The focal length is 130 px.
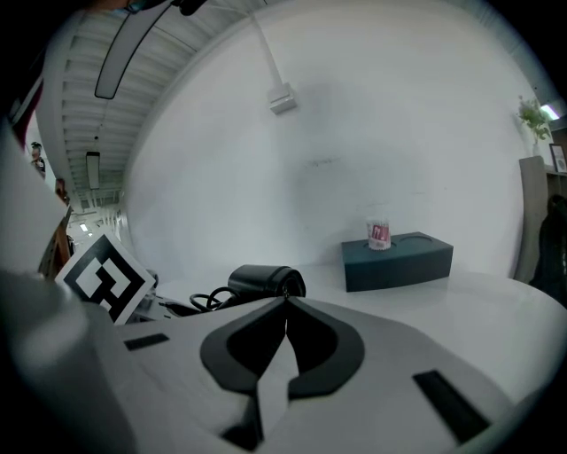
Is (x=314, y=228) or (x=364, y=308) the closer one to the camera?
(x=364, y=308)

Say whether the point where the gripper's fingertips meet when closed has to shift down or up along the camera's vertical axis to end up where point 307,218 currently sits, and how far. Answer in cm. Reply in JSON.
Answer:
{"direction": "up", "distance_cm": 8.3}

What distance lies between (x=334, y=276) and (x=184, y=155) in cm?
90.9

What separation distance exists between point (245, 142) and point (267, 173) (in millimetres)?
165

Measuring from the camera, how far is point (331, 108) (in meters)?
0.322

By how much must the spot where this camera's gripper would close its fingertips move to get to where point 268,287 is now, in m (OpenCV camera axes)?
(-0.012, 0.014, 0.037)

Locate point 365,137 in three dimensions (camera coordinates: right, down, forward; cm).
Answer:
(23.1, -26.1, 31.0)

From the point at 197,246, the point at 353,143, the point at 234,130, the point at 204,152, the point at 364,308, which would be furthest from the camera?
the point at 197,246

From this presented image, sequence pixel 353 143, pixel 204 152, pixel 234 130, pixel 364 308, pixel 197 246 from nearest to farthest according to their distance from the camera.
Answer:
pixel 364 308 < pixel 353 143 < pixel 234 130 < pixel 204 152 < pixel 197 246

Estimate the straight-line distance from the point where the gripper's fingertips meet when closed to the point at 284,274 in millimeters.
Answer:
46

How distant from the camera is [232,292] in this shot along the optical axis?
0.528ft

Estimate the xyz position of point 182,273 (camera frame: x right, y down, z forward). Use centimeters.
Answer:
(-72.5, 32.1, 78.5)

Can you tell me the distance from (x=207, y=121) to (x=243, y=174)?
0.392m

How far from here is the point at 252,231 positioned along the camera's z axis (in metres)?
0.496

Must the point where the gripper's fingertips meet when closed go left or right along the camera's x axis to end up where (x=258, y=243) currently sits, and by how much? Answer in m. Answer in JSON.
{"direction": "left", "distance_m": 0.095}

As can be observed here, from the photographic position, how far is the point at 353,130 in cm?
31.7

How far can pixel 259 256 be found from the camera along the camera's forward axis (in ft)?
1.655

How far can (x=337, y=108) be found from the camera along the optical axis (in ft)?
1.037

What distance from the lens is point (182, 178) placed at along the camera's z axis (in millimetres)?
619

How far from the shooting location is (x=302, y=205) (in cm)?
41.2

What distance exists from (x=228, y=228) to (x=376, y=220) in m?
0.523

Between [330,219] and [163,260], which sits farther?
[163,260]

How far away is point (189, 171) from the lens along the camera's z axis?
1.928 feet

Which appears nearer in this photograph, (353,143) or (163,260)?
(353,143)

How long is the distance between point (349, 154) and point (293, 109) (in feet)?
0.803

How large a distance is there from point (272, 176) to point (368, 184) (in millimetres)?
300

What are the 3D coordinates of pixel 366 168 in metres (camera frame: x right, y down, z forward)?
(0.228, -0.168, 0.327)
